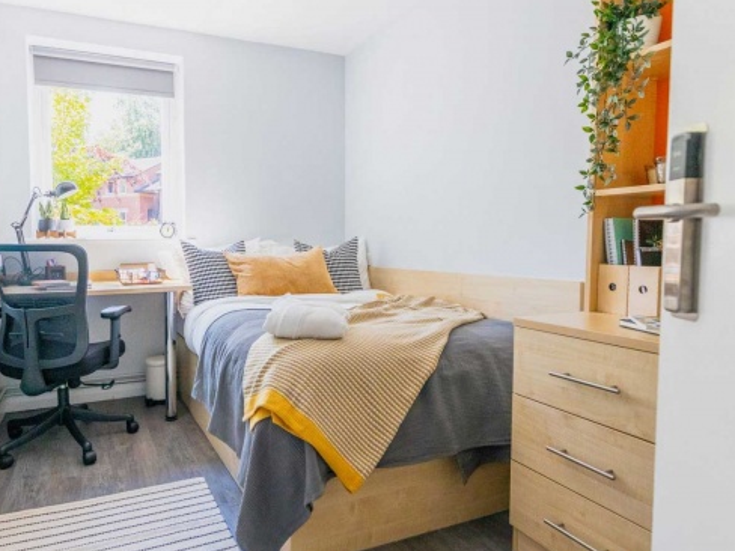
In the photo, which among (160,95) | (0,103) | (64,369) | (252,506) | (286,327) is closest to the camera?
(252,506)

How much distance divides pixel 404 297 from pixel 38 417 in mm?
1883

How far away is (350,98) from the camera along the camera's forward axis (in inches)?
139

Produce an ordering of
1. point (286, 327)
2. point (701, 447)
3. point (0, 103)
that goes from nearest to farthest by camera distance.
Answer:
1. point (701, 447)
2. point (286, 327)
3. point (0, 103)

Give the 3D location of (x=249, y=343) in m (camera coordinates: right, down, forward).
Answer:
(-0.41, 0.23, 1.57)

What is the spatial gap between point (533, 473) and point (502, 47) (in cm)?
182

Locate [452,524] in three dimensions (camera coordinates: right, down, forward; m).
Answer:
(0.27, 0.86, 1.72)

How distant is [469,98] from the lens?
252cm

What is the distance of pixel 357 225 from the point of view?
3.48 meters

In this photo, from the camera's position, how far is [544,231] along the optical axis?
2162mm

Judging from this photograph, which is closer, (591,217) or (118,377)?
(591,217)

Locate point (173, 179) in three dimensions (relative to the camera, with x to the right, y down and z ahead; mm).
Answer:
(-1321, -648, 3072)

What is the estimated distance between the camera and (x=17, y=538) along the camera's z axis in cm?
142

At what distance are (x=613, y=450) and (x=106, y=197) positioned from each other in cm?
295

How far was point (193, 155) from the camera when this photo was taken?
301 centimetres

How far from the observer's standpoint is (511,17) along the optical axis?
228cm

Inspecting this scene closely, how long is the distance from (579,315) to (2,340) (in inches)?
90.2

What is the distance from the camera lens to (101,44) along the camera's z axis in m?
2.68

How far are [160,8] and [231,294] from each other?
5.65 feet

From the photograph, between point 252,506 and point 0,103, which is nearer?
point 252,506

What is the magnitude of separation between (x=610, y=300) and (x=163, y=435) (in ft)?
6.69

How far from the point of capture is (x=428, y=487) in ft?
5.35

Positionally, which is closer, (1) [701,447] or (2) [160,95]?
(1) [701,447]
